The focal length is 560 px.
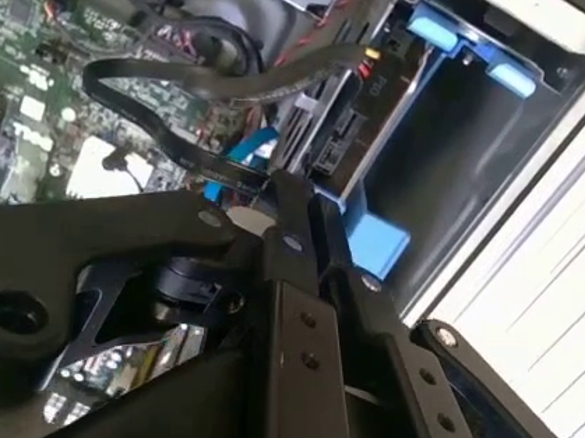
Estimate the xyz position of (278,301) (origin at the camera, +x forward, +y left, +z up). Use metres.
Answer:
(0.094, 0.002, -0.014)

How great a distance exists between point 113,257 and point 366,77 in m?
0.128

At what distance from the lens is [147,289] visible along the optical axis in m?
0.105

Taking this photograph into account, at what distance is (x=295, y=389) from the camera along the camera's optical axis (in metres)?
0.077

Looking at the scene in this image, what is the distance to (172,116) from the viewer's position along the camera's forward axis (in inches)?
13.42

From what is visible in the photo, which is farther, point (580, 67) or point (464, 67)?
point (464, 67)

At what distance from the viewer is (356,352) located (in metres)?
0.108

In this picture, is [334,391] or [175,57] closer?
[334,391]

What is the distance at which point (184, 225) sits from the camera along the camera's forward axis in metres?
0.106

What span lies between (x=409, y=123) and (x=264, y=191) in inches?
7.99

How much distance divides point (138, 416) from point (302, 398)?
0.022m

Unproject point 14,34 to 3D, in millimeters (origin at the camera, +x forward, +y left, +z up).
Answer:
(325, 165, 110)

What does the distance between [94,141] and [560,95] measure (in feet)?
0.874

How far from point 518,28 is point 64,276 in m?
0.163

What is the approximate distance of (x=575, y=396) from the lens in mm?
447

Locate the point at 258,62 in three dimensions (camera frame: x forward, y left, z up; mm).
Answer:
(329, 20, 93)

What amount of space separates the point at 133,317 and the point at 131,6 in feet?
0.882

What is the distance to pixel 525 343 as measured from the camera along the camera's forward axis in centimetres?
42.6

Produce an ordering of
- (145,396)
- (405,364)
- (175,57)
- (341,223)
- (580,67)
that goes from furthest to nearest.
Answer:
(175,57) > (580,67) > (341,223) > (405,364) > (145,396)

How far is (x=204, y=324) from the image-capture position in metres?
0.109

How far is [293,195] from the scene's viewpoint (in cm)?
14.9

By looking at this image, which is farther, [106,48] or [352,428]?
[106,48]

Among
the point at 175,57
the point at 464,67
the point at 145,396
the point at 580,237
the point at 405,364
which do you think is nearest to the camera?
the point at 145,396
